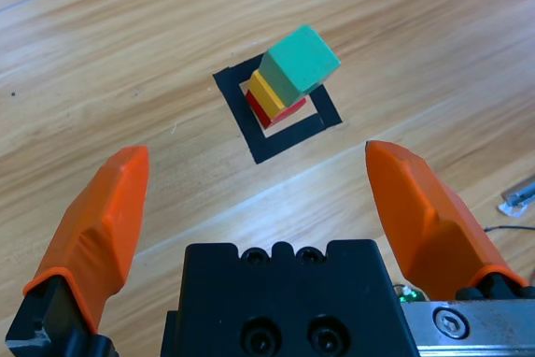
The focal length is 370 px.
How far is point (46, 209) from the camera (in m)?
0.345
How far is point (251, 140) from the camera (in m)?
0.373
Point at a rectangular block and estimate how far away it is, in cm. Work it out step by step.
Position in the image: (266, 96)
Edge pixels: (251, 77), (279, 114)
Apparent size = sqrt((279 - 251)^2 + (114 - 77)^2) = 46 px
True size ≈ 3.9 cm
Distance = focal length * true size / apparent size = 370 * 3.9 / 46 = 31.4 cm
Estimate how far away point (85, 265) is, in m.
0.089
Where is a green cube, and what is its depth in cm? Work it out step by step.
Position in the image: (299, 64)
Edge pixels: (270, 85), (325, 43)
Apparent size = sqrt((325 - 270)^2 + (85 - 43)^2) = 69 px
True size ≈ 5.2 cm
Distance = focal length * true size / apparent size = 370 * 5.2 / 69 = 27.9 cm
